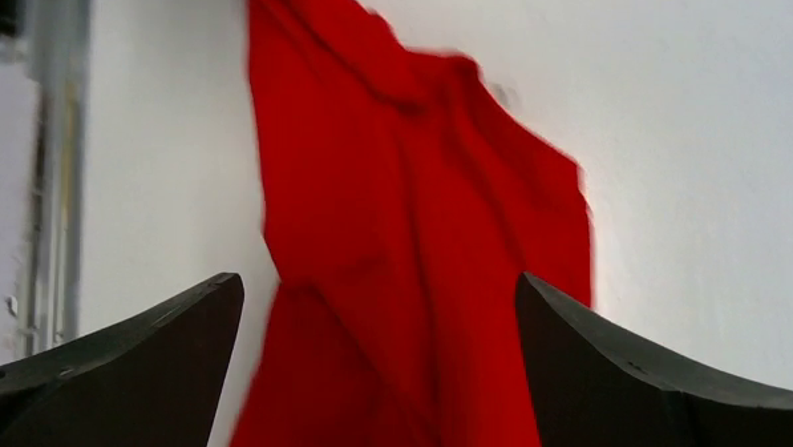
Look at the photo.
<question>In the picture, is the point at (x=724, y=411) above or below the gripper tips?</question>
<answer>below</answer>
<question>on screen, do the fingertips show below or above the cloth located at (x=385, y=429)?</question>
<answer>above</answer>
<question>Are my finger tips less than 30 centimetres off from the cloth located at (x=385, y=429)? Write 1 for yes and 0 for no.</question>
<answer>1</answer>
